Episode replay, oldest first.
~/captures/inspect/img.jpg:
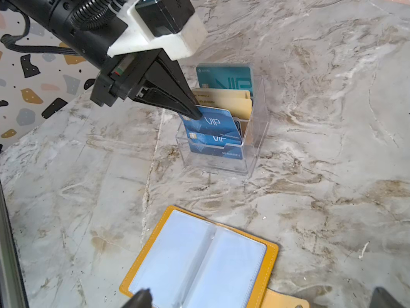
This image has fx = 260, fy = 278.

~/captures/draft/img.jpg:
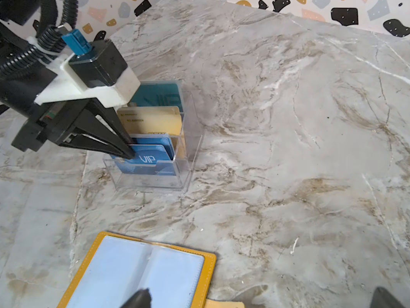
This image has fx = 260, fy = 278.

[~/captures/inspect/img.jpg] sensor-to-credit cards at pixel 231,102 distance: 341 mm.
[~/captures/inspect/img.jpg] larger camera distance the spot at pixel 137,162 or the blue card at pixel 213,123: The spot at pixel 137,162.
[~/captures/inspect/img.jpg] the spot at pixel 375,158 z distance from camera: 274 mm.
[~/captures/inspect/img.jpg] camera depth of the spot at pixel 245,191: 326 mm.
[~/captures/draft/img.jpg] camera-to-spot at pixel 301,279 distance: 246 mm.
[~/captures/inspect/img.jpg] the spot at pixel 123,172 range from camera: 439 mm.
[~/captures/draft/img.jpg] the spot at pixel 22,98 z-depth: 289 mm.
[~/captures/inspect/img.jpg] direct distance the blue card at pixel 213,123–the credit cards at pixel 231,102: 36 mm.
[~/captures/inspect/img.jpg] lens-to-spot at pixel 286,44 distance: 458 mm.
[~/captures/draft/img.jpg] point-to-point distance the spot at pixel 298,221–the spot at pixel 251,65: 289 mm.
